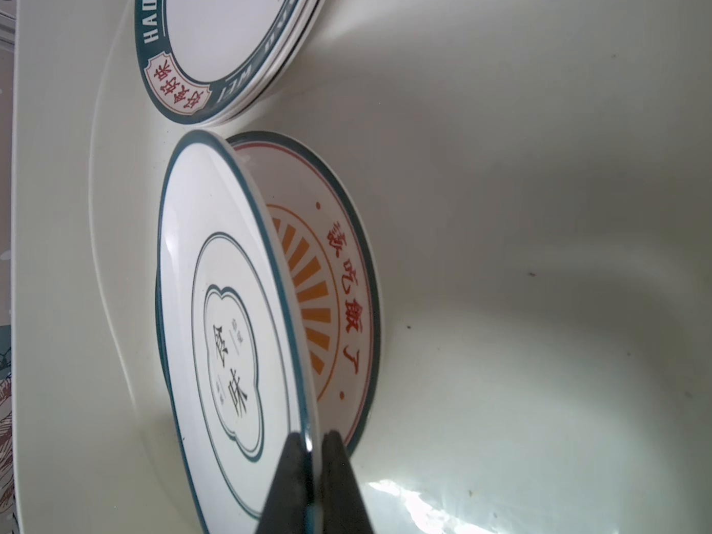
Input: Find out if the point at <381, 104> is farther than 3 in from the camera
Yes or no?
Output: yes
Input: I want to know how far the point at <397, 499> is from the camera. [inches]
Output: approx. 6.0 in
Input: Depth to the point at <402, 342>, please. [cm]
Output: approx. 14.8 cm
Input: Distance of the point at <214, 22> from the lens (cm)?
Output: approx. 18.9 cm
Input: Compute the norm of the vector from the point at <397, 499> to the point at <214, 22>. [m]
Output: approx. 0.250 m
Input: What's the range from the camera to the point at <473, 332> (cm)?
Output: approx. 13.3 cm
